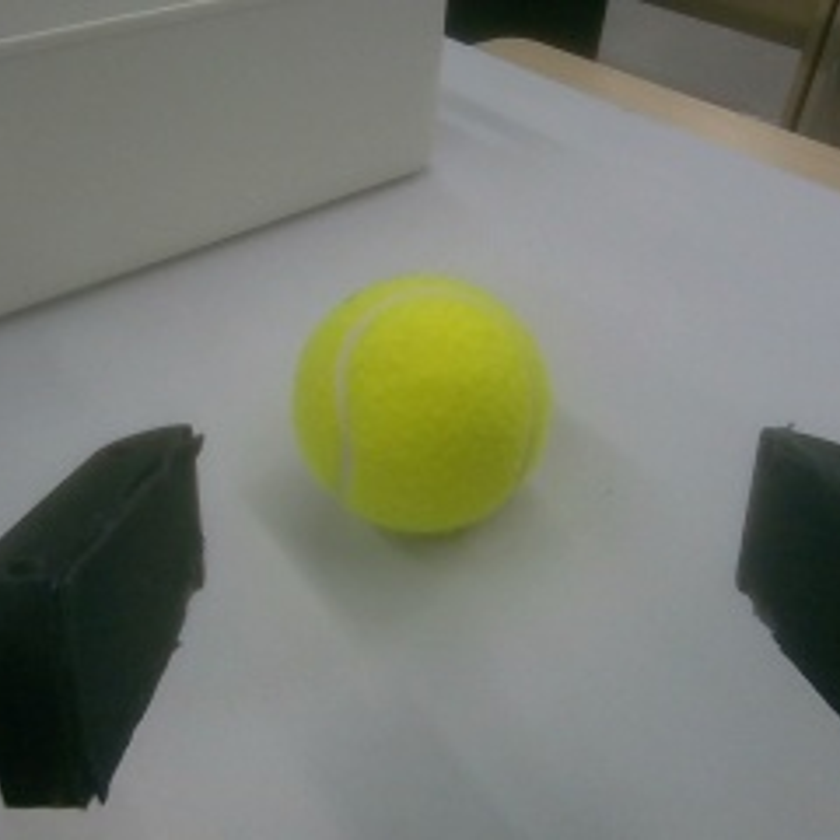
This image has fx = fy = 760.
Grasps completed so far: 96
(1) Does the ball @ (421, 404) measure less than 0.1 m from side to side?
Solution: yes
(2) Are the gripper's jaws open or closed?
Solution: Open
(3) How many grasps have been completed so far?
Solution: So far, 96 grasps have been completed.
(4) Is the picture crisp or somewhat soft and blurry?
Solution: Somewhat soft and blurry
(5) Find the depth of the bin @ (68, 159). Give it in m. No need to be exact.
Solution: 0.26
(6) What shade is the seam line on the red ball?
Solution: The ball is yellow-green; its seam is whitish.
